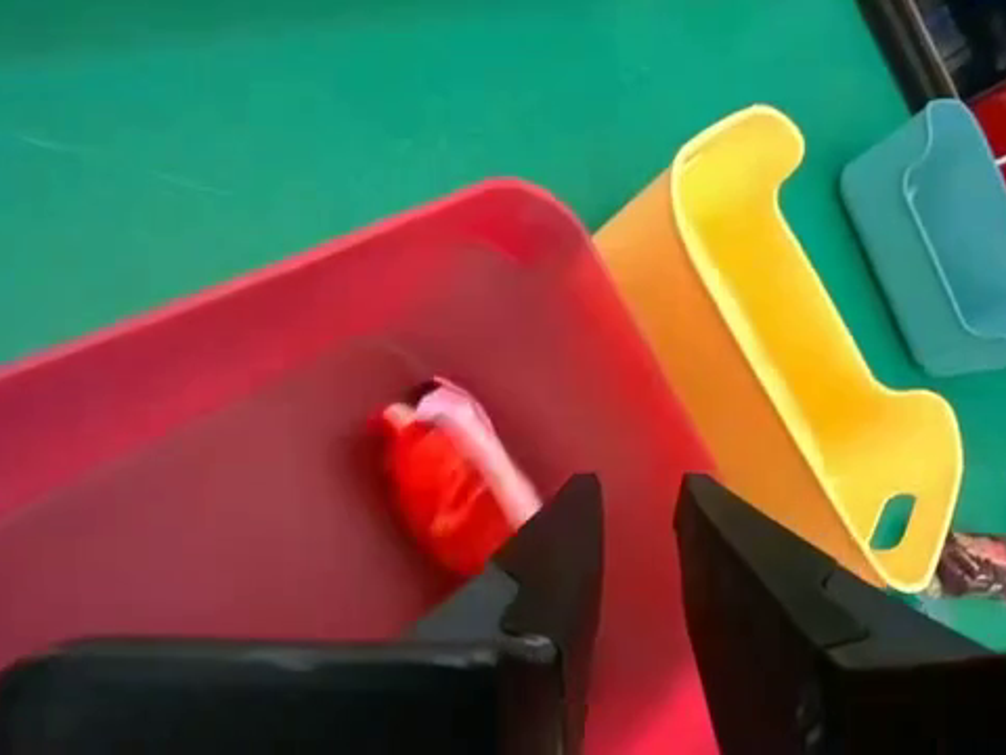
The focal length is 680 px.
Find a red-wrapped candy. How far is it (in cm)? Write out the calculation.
Location: (441, 472)
Edge pixels: (397, 511), (501, 444)
Size in the image = sqrt((501 - 397)^2 + (511 - 444)^2) = 124 px
Real size ≈ 2.9 cm
Distance from the camera = focal length * real size / size in the image = 680 * 2.9 / 124 = 15.9 cm
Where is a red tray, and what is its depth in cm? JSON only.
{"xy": [300, 273], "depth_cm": 11.0}
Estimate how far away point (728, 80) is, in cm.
34.8
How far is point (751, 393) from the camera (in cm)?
18.8
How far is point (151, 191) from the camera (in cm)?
15.6
